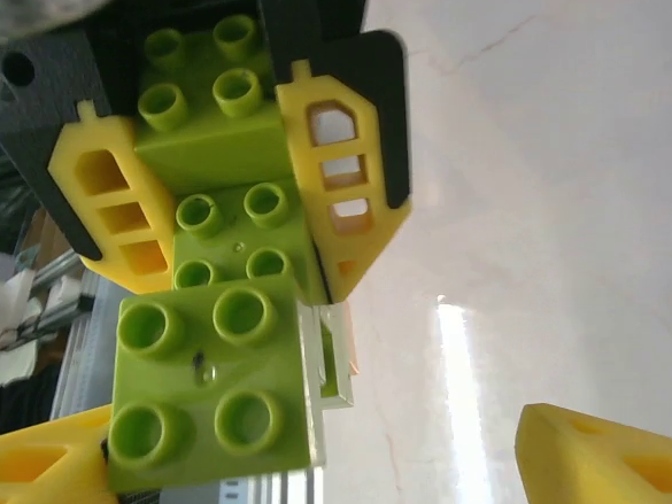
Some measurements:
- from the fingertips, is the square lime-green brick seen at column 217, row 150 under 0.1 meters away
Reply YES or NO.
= YES
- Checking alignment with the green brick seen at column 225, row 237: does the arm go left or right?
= left
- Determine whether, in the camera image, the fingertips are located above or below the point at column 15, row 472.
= above
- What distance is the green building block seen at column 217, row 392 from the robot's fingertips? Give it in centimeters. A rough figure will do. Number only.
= 3
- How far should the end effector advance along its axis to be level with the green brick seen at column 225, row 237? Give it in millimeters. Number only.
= 24
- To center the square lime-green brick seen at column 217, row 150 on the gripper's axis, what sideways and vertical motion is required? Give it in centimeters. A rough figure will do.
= left by 3 and up by 5
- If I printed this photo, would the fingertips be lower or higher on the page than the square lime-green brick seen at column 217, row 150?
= lower
